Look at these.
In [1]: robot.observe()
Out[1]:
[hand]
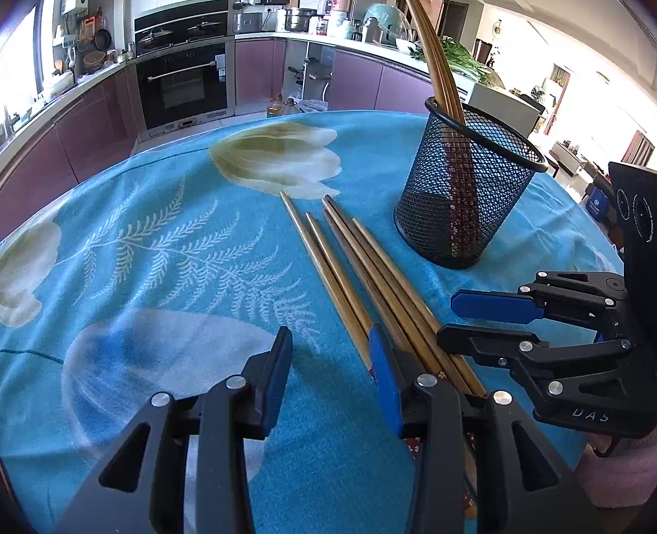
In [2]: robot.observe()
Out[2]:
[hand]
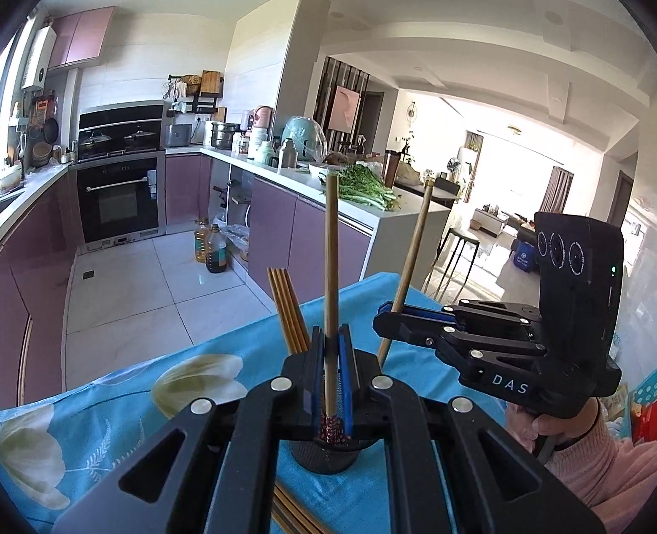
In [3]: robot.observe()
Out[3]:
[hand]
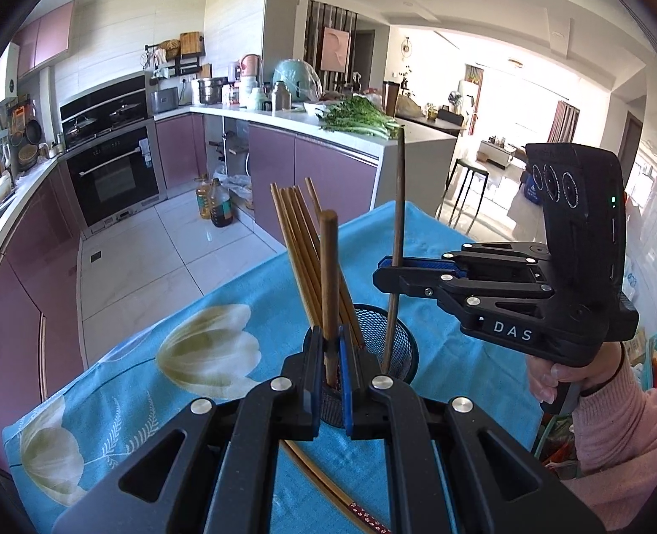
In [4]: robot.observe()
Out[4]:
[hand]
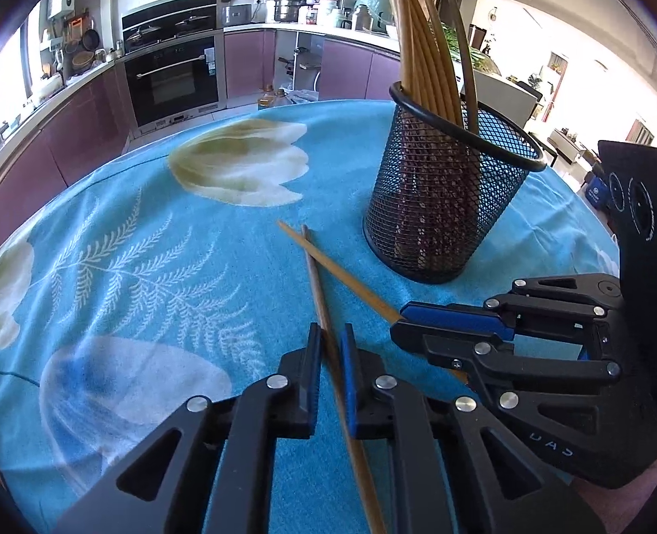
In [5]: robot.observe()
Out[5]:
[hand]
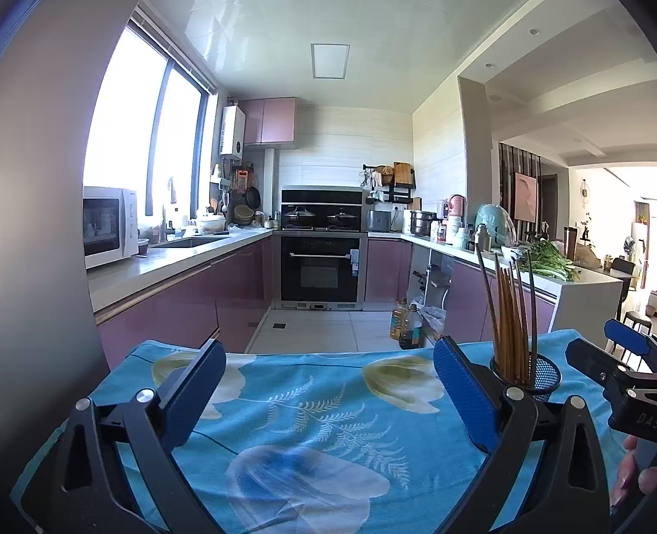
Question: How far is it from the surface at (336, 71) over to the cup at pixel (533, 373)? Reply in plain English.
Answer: 248 centimetres

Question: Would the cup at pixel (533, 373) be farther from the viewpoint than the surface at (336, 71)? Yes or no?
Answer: No.

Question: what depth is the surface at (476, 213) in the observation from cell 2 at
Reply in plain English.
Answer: About 404 centimetres from the camera.

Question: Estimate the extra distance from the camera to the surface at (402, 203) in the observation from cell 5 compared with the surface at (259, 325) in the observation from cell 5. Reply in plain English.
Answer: I'd say 84 centimetres.

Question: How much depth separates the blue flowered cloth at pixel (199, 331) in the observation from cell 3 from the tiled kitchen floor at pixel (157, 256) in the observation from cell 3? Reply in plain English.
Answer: The tiled kitchen floor at pixel (157, 256) in the observation from cell 3 is 116 centimetres farther back.

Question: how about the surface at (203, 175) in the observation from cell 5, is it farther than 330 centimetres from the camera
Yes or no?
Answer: No.

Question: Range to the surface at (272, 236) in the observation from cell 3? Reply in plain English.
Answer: Estimated at 148 centimetres.

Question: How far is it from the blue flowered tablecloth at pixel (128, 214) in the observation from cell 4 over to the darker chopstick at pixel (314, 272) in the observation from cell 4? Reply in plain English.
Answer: It's about 15 centimetres.

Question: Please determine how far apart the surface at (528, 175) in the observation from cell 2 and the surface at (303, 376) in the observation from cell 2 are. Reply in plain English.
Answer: roughly 583 centimetres

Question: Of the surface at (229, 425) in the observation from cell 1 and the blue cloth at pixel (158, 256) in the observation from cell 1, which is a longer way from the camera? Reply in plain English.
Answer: The blue cloth at pixel (158, 256) in the observation from cell 1.

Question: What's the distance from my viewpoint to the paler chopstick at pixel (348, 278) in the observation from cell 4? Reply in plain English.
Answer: It's about 14 centimetres away.

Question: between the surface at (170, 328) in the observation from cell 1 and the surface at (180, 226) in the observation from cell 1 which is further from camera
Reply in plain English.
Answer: The surface at (180, 226) in the observation from cell 1 sits farther back.

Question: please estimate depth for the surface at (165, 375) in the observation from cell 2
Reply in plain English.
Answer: Estimated at 26 centimetres.

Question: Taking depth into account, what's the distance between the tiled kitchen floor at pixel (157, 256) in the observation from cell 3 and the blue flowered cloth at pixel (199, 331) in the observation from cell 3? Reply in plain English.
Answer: It's about 151 centimetres.

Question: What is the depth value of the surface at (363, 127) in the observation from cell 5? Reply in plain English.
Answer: Depth: 274 centimetres.

